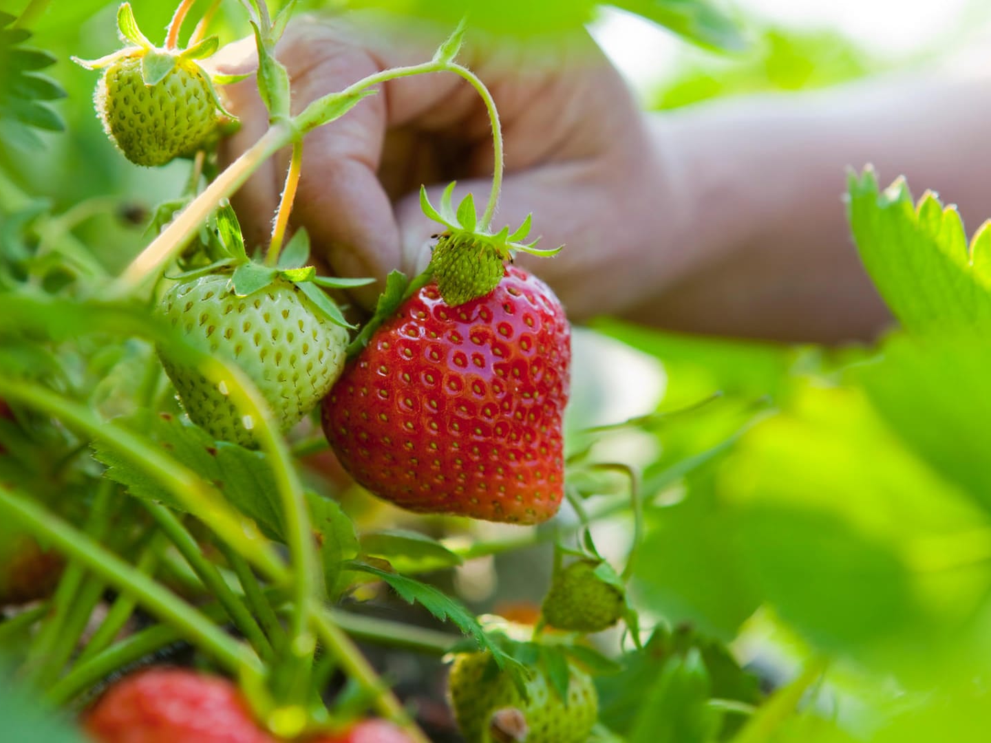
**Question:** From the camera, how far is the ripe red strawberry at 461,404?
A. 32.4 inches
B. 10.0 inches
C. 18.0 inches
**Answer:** B

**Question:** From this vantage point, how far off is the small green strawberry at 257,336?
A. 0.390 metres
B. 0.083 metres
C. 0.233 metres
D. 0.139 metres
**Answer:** C

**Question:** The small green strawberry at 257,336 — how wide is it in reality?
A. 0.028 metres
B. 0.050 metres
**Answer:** A

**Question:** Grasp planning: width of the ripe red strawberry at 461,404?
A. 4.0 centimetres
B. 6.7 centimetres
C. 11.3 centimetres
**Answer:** A

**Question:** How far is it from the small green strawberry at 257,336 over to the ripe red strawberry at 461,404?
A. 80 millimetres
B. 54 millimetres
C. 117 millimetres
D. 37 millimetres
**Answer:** D

